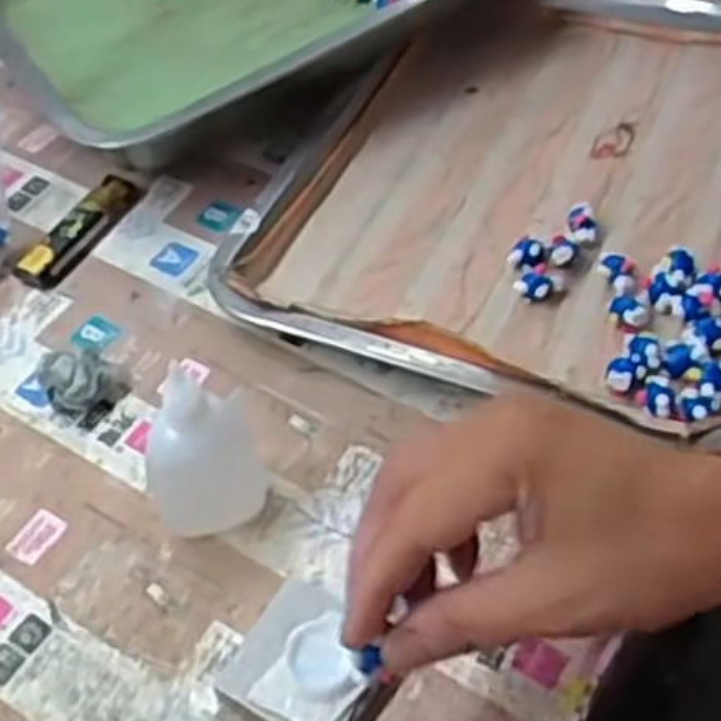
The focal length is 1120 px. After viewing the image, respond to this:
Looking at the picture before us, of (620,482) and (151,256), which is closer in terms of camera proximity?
(620,482)

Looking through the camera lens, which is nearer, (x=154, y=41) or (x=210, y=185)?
(x=210, y=185)

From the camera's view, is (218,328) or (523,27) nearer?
(218,328)

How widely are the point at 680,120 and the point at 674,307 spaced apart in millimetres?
138

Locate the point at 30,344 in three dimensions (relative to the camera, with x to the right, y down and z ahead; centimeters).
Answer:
(-15.8, -0.8, 53.1)

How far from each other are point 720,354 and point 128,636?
0.890ft

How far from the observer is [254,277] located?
538 mm

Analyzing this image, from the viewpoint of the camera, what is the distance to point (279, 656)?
40.9 centimetres

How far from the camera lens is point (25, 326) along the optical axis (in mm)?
539

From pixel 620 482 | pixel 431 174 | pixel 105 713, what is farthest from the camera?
pixel 431 174

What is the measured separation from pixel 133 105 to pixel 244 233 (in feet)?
0.47

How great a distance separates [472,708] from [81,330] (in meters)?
0.26

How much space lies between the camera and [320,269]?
1.800ft

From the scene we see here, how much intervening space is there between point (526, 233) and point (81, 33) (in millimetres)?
313

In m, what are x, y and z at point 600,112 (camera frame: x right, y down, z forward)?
(0.129, -0.133, 0.594)

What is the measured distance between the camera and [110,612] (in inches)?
17.32

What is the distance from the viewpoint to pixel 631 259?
0.52 meters

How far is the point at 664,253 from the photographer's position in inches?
20.74

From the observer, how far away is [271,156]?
601 mm

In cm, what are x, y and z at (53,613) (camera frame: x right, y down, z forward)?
(-11.9, 9.7, 44.1)

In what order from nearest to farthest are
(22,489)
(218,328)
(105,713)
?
(105,713)
(22,489)
(218,328)

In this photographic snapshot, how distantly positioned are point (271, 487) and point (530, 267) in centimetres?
16.0

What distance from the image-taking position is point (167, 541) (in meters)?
0.46
